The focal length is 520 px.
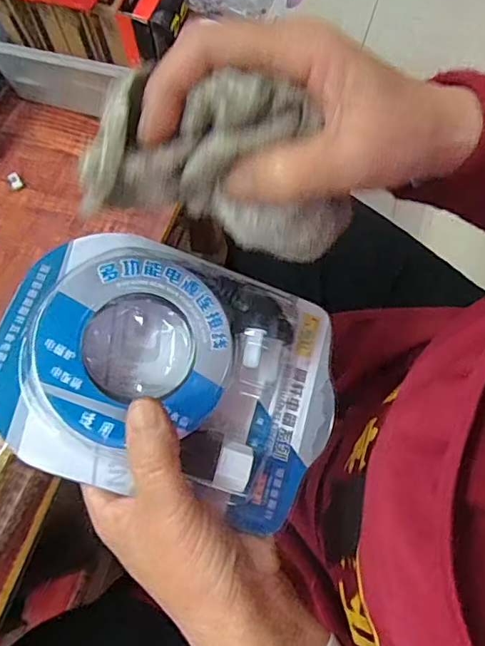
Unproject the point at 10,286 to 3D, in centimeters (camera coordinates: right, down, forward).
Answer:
(-20.7, -3.4, 46.9)

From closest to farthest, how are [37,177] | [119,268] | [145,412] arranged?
[145,412] → [119,268] → [37,177]

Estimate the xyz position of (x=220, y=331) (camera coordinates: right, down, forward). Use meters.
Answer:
(-0.011, 0.003, 0.269)

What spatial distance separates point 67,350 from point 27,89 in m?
0.393

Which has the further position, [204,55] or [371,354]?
[371,354]

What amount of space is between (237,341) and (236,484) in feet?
0.228

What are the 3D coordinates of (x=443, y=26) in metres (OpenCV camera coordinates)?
(0.538, -0.796, 1.293)

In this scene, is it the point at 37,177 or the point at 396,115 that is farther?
the point at 37,177

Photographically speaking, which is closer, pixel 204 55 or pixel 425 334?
pixel 204 55

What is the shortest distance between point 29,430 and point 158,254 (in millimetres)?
105

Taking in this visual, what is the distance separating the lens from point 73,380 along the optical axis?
0.790 ft

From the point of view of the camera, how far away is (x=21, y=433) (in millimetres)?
256

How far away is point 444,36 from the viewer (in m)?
1.317

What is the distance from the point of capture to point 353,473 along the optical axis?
378 mm

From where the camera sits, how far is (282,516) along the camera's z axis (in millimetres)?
278

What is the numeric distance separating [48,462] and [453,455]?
181mm

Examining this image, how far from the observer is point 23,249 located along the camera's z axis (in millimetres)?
479

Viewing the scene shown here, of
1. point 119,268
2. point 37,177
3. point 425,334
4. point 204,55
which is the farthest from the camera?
point 37,177

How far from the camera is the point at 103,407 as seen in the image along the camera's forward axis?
24.2 centimetres

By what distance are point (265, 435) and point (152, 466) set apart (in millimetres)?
80

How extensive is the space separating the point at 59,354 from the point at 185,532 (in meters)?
0.096

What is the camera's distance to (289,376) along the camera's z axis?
297 mm

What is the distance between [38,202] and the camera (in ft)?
1.620
